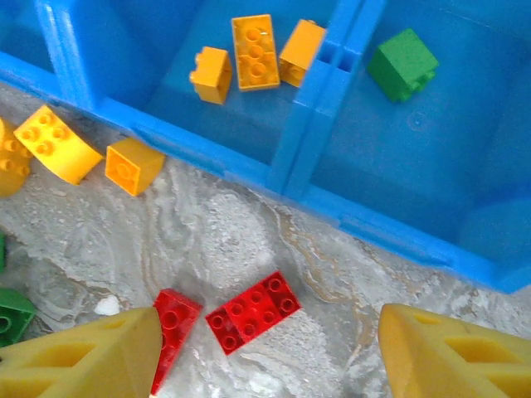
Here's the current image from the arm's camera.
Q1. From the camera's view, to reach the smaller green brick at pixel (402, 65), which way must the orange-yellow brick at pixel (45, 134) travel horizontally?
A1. right

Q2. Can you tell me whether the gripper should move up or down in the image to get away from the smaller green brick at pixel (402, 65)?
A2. down

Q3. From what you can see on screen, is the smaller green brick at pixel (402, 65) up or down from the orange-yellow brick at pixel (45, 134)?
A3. up

